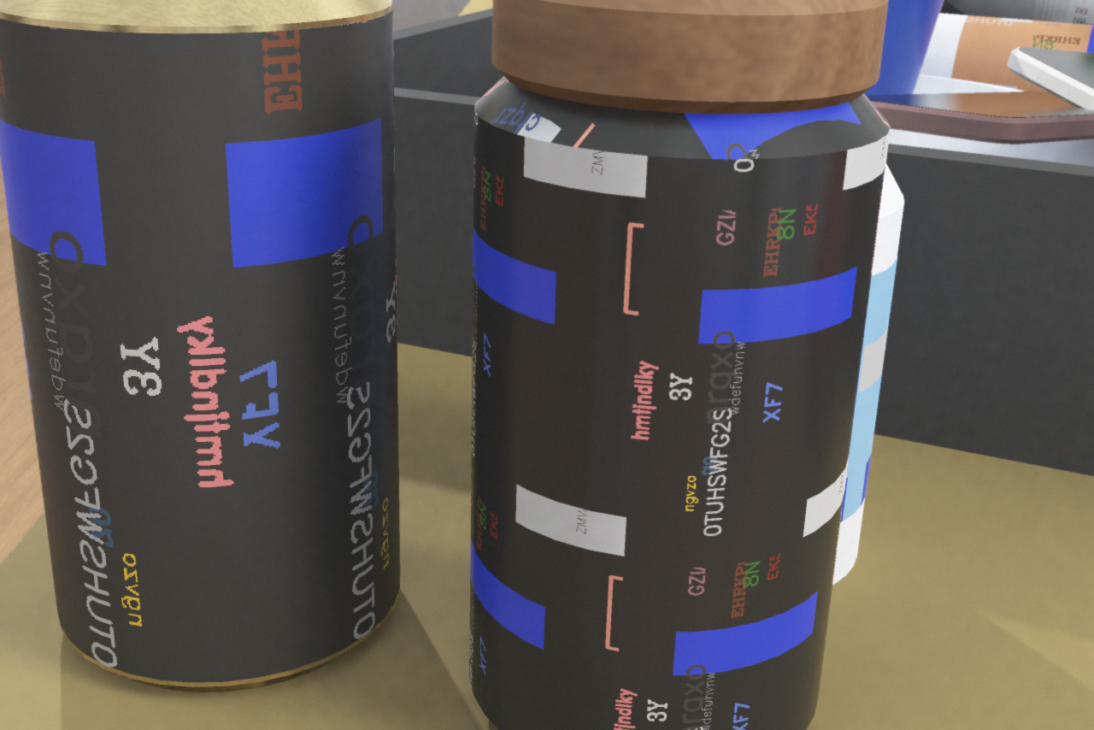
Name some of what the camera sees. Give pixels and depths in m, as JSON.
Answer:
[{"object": "phone", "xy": [988, 116], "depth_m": 0.409}]

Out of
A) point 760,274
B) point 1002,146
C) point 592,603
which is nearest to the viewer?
point 760,274

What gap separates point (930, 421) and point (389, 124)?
0.182 metres

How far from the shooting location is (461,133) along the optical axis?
37.3cm

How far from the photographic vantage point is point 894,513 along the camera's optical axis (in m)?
0.312

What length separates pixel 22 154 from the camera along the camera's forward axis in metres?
0.208

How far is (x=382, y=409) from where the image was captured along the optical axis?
240mm

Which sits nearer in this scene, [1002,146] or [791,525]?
[791,525]

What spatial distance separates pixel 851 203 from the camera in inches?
7.30

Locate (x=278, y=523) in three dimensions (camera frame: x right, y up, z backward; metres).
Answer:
(-0.046, -0.027, -0.227)

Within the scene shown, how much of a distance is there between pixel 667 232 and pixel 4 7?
107 millimetres

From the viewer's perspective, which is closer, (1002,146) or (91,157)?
(91,157)

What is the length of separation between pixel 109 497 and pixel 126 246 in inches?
1.78

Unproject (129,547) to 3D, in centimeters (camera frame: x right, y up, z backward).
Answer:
(-7.1, -3.1, -22.5)

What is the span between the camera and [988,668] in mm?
254

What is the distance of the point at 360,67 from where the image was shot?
212mm

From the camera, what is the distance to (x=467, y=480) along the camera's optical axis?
0.321m
